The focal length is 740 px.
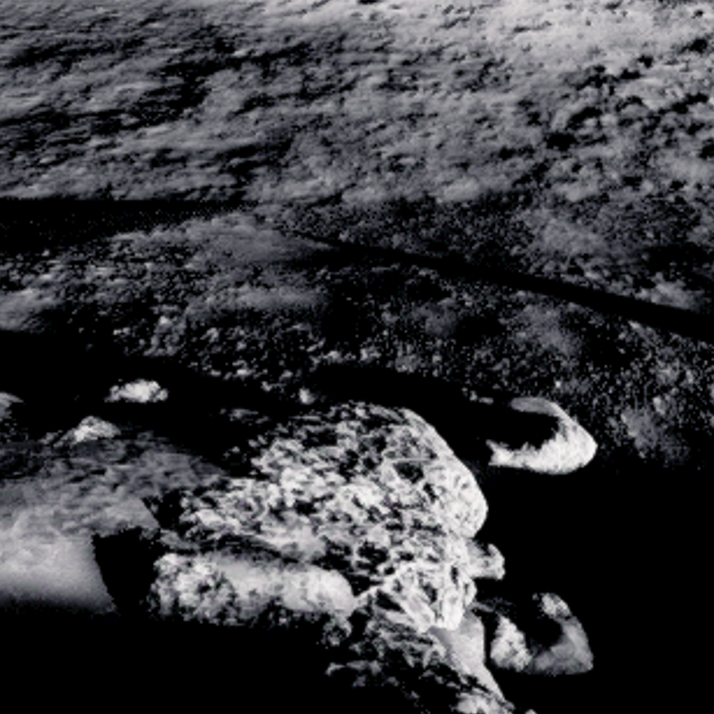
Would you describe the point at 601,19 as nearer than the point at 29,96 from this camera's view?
No

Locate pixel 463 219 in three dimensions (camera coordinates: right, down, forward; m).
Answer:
(1.32, -1.63, 9.52)

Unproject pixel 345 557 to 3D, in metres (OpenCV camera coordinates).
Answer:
(-0.04, 0.67, 2.40)

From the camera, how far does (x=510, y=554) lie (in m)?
3.27

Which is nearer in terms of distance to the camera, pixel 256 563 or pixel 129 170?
pixel 256 563

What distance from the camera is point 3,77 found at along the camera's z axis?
40.6 ft

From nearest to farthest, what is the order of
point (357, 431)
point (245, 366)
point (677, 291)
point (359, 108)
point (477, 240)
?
point (357, 431), point (245, 366), point (677, 291), point (477, 240), point (359, 108)

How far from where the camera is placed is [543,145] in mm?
13080

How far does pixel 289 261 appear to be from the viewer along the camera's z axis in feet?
23.7

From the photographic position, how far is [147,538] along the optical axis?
6.93 ft

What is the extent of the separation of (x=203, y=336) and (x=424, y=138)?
837 cm

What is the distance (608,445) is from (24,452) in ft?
11.6

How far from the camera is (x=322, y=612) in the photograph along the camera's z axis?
6.65 ft

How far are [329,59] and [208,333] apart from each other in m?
11.9

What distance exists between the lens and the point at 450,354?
18.8 feet

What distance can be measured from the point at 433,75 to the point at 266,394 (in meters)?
12.8

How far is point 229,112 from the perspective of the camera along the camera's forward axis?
41.2 feet

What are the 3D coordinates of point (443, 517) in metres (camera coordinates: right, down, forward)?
(0.34, 0.65, 2.92)

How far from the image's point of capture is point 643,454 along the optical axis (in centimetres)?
463

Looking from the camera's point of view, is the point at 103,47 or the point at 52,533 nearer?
the point at 52,533

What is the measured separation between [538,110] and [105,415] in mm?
13568

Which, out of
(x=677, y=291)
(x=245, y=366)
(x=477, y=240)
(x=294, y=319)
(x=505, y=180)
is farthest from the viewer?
(x=505, y=180)

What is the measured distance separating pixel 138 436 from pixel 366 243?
5.78 meters
